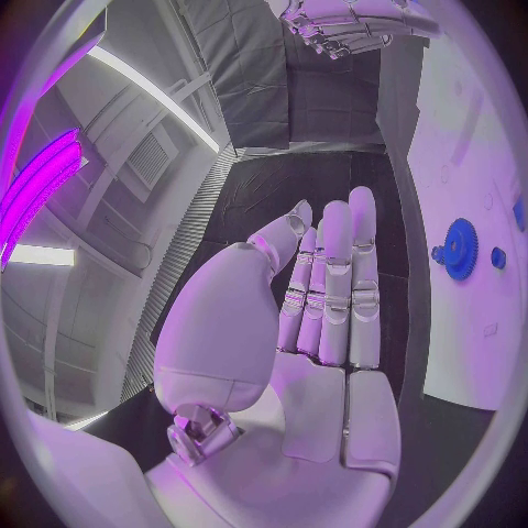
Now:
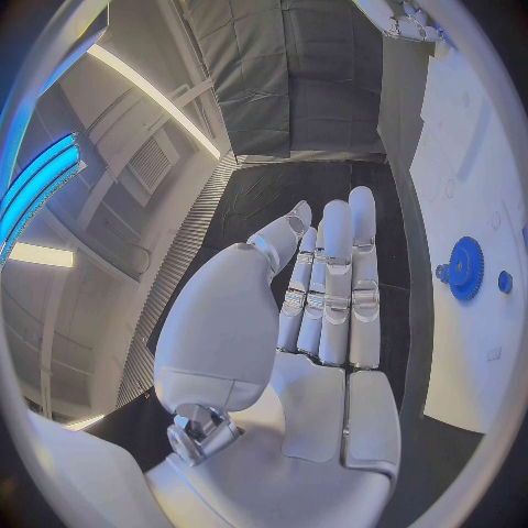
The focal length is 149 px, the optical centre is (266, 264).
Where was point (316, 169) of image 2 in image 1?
[315, 161]
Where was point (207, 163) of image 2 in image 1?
[206, 157]
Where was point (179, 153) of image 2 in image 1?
[178, 148]
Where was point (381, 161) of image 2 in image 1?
[380, 151]
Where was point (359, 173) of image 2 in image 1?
[358, 163]
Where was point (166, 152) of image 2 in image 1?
[165, 147]
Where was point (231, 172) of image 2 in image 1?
[231, 165]
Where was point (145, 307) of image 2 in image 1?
[148, 302]
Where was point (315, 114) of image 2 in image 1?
[314, 106]
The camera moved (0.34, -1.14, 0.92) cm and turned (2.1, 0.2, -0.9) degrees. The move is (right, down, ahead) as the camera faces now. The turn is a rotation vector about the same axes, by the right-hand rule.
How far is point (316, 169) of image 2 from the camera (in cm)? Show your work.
Same point in image 1: (315, 161)
Lens distortion: too large to triangulate
Estimated depth ≈ 104.1 cm
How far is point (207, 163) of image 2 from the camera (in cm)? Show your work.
Same point in image 1: (206, 157)
Lens distortion: too large to triangulate
Estimated depth ≈ 177.8 cm
